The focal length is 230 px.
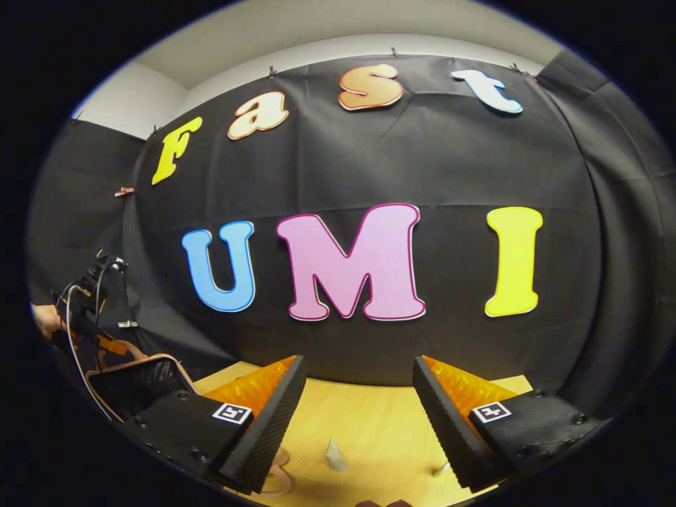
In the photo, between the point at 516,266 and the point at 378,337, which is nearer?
the point at 516,266

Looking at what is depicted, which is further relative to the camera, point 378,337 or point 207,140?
point 207,140

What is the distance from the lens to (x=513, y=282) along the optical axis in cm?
42.8

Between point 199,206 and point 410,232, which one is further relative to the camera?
point 199,206

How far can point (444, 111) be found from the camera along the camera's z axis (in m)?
0.449

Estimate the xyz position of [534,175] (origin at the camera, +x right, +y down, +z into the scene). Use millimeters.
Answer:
(504, -239, 384)

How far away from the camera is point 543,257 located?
0.394m

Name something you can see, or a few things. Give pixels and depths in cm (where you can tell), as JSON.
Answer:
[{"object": "open suitcase", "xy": [136, 384]}, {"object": "small pale tube", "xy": [334, 456]}, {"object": "table", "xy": [361, 422], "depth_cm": 43.6}]

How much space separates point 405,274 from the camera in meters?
0.507

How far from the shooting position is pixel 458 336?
19.13 inches

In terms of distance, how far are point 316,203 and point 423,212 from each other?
264 millimetres

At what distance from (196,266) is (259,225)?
0.313 m

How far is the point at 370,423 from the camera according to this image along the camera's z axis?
429 millimetres

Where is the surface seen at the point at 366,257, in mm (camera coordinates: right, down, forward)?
(67, 10, 530)

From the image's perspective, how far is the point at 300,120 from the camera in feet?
1.843

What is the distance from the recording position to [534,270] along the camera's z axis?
40.6 cm

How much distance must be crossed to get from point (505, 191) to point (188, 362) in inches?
52.59

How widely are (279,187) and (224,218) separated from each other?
22.3cm
